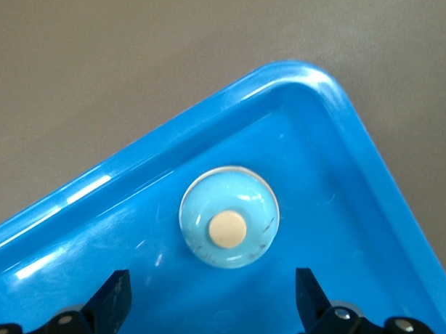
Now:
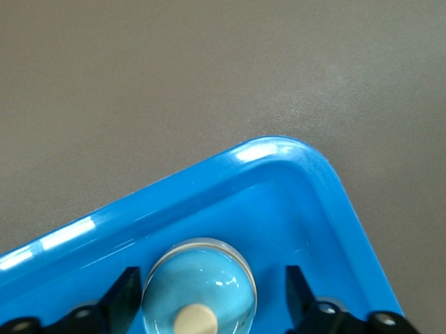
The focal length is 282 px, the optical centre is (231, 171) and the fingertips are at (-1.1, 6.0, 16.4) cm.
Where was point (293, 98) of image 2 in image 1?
[300, 28]
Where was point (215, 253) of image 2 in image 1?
[239, 174]
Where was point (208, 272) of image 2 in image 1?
[235, 188]
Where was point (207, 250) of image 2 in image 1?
[232, 172]
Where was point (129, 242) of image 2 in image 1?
[163, 174]
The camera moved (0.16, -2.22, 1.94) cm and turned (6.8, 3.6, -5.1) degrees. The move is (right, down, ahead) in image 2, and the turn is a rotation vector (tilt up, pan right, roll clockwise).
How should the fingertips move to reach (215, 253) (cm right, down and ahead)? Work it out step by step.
Match in image 1: (239, 174)
Lens distortion: small
Without the rotation = (239, 174) rotated by (-6.8, -3.6, 5.1) degrees = (219, 208)
Shift in y = 208 - 253 = -45 px
Pixels from centre = 208 - 171 = 37 px
Depth = (focal length × move down - pixels from centre × move ahead) / shift = (282 × (-2.22) - 37 × 1.94) / (-45) = (-626.04 - 71.78) / (-45) = -697.82 / (-45) = 15.5 cm
Right of the camera = (x - centre x) × depth / focal length = (215 - 231) × 15.5 / 282 = -0.9 cm
Down from the camera = (y - centre y) × depth / focal length = (253 - 171) × 15.5 / 282 = 4.5 cm
From the fingertips = (right, down, depth) - fingertips = (-0.9, 4.5, 15.5) - (-1.1, 6.0, 16.4) = (0.2, -1.5, -0.9) cm
Between the fingers? maybe
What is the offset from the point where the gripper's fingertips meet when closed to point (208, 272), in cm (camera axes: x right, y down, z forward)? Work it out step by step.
Match in image 1: (235, 188)
Lens distortion: small
Without the rotation = (235, 188) rotated by (-6.8, -3.6, 5.1) degrees = (214, 222)
Shift in y = 222 - 272 = -50 px
Pixels from centre = 222 - 171 = 51 px
Depth = (focal length × move down - pixels from centre × move ahead) / shift = (282 × (-2.22) - 51 × 1.94) / (-50) = (-626.04 - 98.94) / (-50) = -724.98 / (-50) = 14.5 cm
Right of the camera = (x - centre x) × depth / focal length = (208 - 231) × 14.5 / 282 = -1.2 cm
Down from the camera = (y - centre y) × depth / focal length = (272 - 171) × 14.5 / 282 = 5.2 cm
From the fingertips = (right, down, depth) - fingertips = (-1.2, 5.2, 14.5) - (-1.1, 6.0, 16.4) = (-0.1, -0.8, -1.9) cm
Between the fingers? yes
